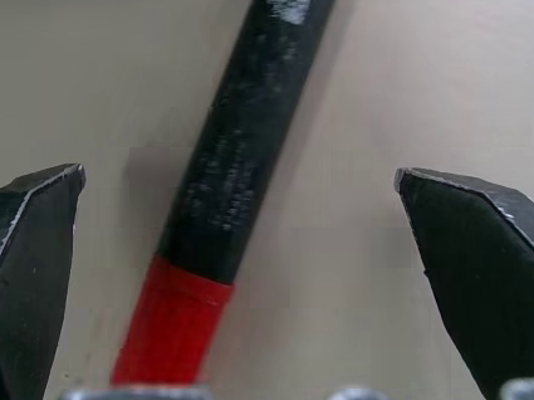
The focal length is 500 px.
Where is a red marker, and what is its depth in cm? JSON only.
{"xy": [246, 116], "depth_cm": 10.6}
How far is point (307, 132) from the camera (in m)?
0.11
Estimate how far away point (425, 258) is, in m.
0.09
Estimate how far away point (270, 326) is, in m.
0.11
